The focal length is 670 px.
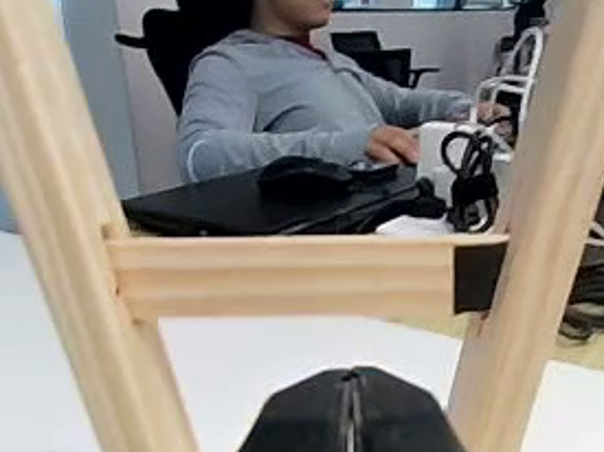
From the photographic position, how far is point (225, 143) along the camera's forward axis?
1047 mm

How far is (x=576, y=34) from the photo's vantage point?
0.588 ft

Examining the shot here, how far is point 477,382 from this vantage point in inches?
7.83

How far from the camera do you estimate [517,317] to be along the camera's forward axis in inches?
7.47

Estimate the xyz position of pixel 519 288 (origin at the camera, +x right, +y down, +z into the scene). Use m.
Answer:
(0.063, 0.018, 0.189)

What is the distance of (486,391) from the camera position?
0.639 feet

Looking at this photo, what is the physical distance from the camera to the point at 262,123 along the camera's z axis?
1231 millimetres

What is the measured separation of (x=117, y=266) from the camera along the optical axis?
20.4 cm

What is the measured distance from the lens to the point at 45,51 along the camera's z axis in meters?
0.196

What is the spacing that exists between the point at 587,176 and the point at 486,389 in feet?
0.222

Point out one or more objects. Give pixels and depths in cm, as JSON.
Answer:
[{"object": "crossbar", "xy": [288, 273], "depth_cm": 20.3}]

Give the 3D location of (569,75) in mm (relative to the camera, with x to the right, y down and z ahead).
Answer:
(70, -39, 180)

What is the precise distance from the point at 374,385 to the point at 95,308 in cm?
13.0
